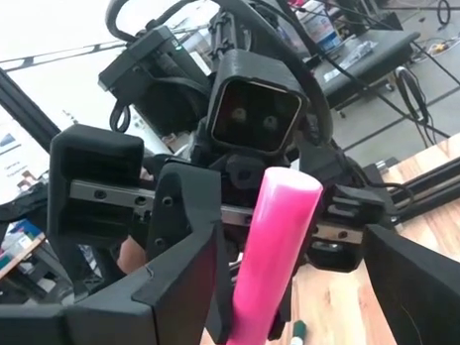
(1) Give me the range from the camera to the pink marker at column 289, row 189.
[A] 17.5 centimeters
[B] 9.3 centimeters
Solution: B
